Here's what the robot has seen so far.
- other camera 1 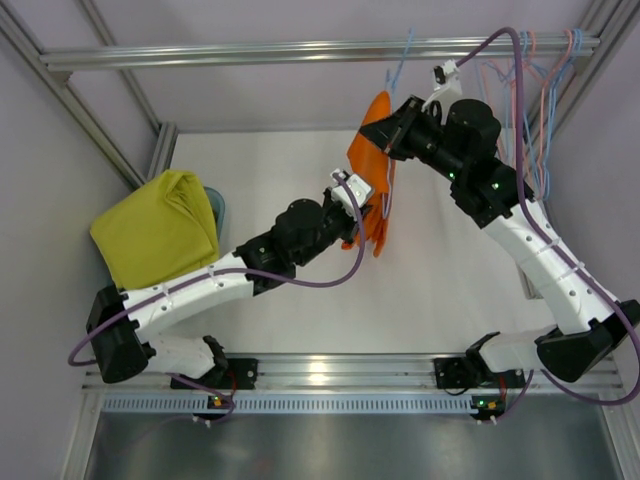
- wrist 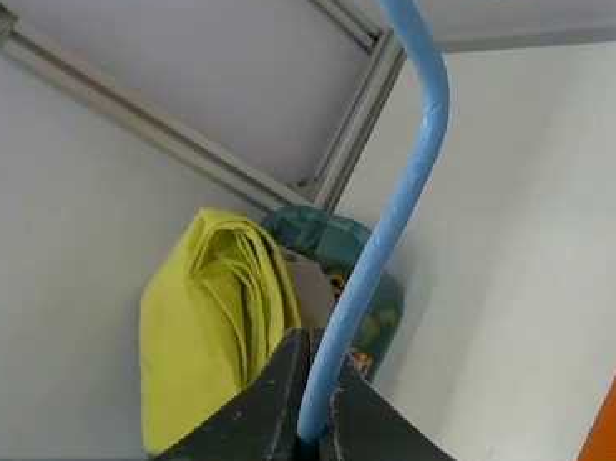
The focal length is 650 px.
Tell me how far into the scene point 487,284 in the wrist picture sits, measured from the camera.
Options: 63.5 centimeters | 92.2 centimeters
63.5 centimeters
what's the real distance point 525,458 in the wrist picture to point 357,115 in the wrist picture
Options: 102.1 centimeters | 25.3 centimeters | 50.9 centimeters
50.9 centimeters
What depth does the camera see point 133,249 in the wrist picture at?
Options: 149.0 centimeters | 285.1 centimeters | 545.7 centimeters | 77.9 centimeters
77.9 centimeters
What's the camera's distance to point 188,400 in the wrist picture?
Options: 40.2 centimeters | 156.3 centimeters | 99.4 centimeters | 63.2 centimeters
63.2 centimeters
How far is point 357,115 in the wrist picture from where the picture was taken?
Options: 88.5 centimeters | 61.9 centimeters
88.5 centimeters
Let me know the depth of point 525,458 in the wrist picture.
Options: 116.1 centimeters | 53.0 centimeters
53.0 centimeters
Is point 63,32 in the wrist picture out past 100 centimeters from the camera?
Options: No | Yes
No
